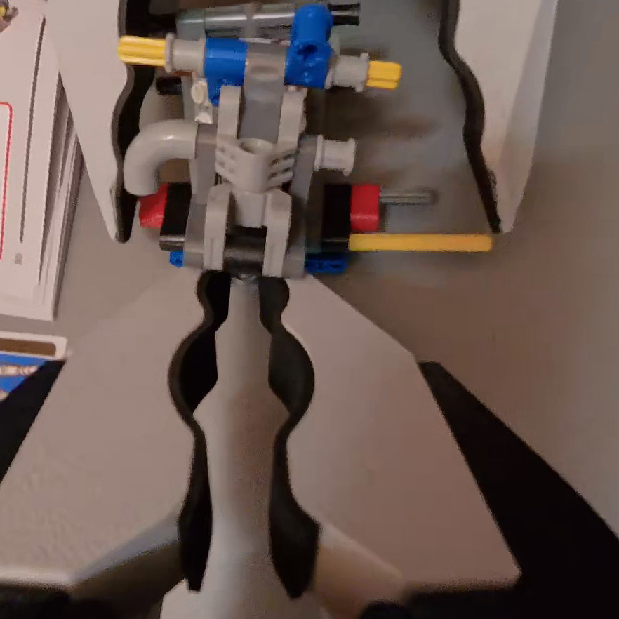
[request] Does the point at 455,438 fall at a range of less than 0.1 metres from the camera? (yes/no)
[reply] yes
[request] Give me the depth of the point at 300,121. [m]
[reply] Estimated at 0.112 metres.
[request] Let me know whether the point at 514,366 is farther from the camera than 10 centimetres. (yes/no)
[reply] yes
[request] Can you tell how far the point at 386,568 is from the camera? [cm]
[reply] 6.6 centimetres, roughly.
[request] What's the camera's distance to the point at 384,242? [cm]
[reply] Somewhere near 16.8 centimetres.
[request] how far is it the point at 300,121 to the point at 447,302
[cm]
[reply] That's roughly 8.6 centimetres.
